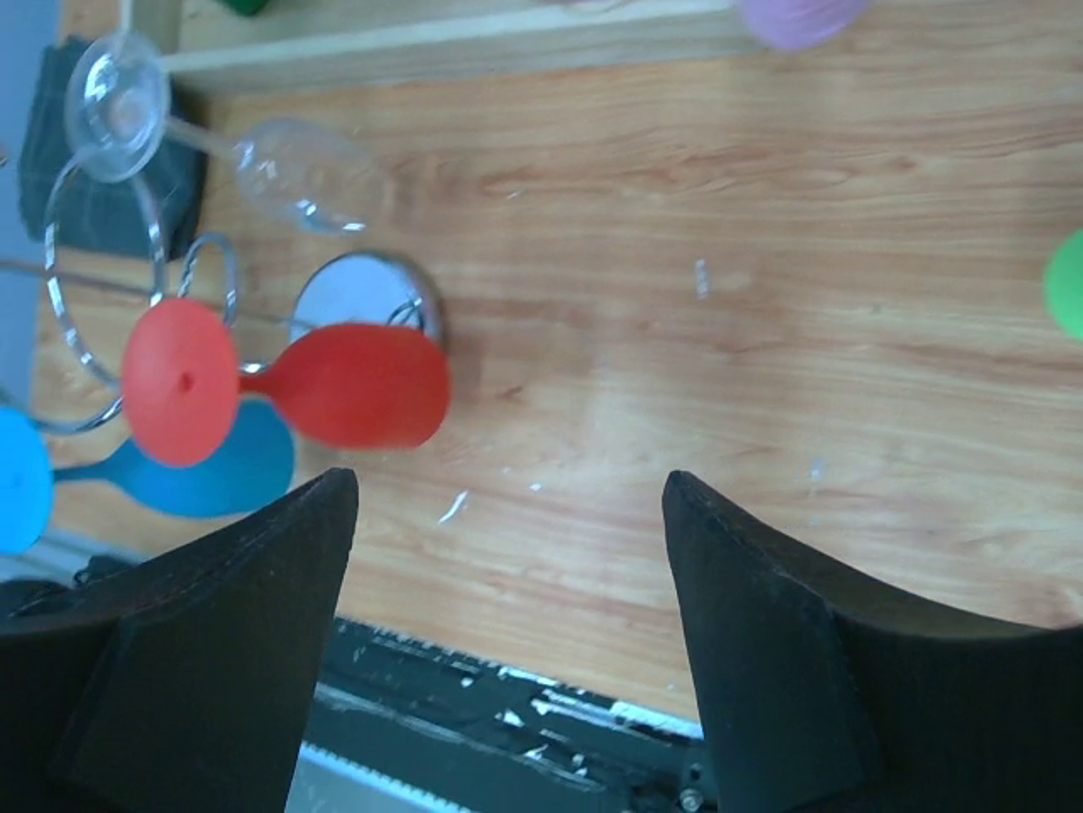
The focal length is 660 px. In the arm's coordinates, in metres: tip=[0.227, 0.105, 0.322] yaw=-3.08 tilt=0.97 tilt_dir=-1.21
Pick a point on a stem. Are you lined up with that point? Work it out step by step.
Stem: at (193, 136)
Going straight down, the gripper lands at: (715, 451)
Gap right in the picture ≈ -0.245 m
Gap up in the picture ≈ 0.173 m
Picture right, in the arm's axes = (cos(yaw), sin(yaw)) = (cos(-3.08), sin(-3.08)) = (-0.998, -0.062)
Picture up, in the arm's axes = (-sin(yaw), cos(yaw)) = (0.062, -0.998)
Move = gap right * picture right + gap up * picture up = -0.245 * (-0.998, -0.062) + 0.173 * (0.062, -0.998) = (0.255, -0.157) m
Goal = tip + move = (0.227, 0.105) + (0.255, -0.157) = (0.482, -0.052) m
Distance to move = sqrt(0.255^2 + (-0.157)^2) = 0.299 m
Lined up (within 0.02 m)? 0.299 >= 0.02, so no
